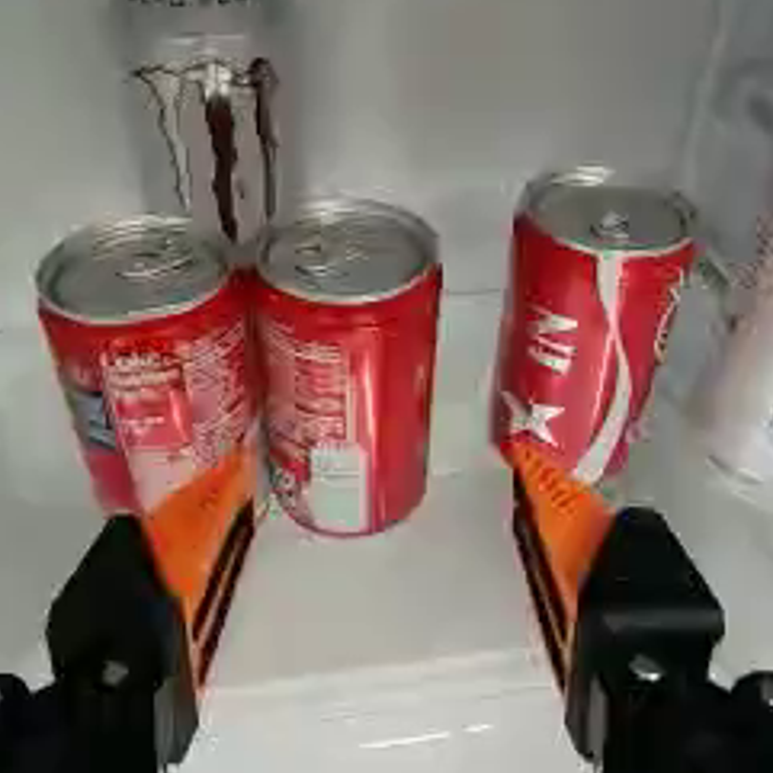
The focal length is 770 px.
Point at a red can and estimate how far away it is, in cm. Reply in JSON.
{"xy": [598, 242], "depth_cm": 22.6}
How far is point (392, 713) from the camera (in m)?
0.388
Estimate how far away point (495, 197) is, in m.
0.374
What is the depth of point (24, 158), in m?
0.332
